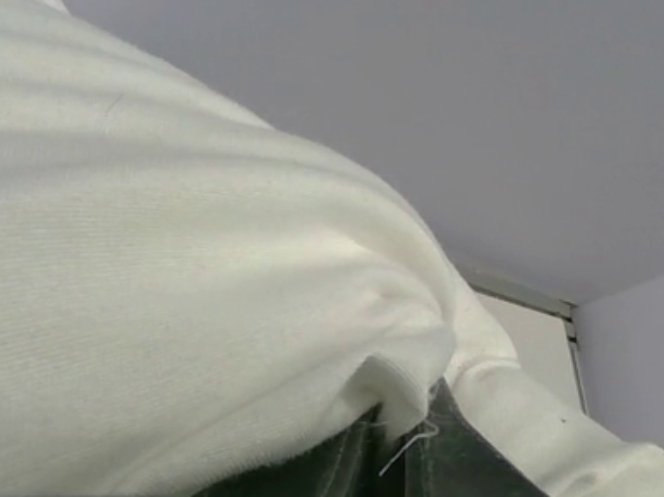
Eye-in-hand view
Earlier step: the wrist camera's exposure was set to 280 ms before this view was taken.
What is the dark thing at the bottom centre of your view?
Dark material with stitching, perhaps trousers.
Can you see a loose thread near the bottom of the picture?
Yes, a pale one.
How far off is the point at [40, 292] from the surface at [285, 413]? Reply in plain English.
Looks like 8.1 cm.
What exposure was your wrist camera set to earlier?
280 ms
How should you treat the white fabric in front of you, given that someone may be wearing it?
Keep clear; don't grip or pull it.
